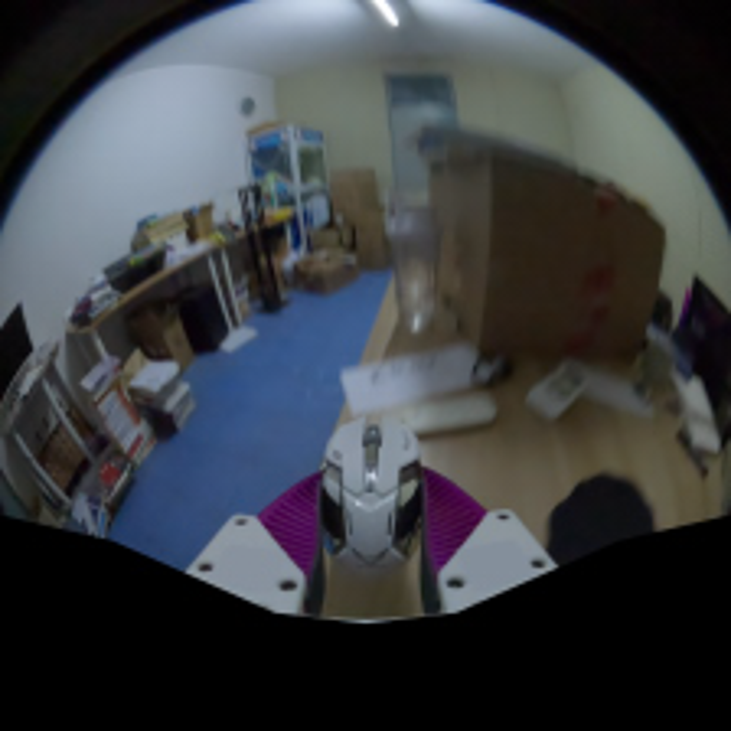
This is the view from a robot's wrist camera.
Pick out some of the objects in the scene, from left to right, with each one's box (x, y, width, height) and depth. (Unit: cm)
large cardboard box: [127, 303, 69, 69]; 153.8 cm
large cardboard box: [131, 212, 58, 39]; 161.3 cm
large cardboard box: [183, 202, 32, 39]; 180.5 cm
large cardboard box: [294, 251, 65, 43]; 247.6 cm
large cardboard box: [310, 228, 33, 23]; 286.8 cm
large cardboard box: [330, 170, 52, 52]; 266.9 cm
large cardboard box: [352, 209, 40, 62]; 280.6 cm
clear plastic bottle: [385, 196, 56, 137]; 42.0 cm
large cardboard box: [431, 144, 235, 215]; 31.9 cm

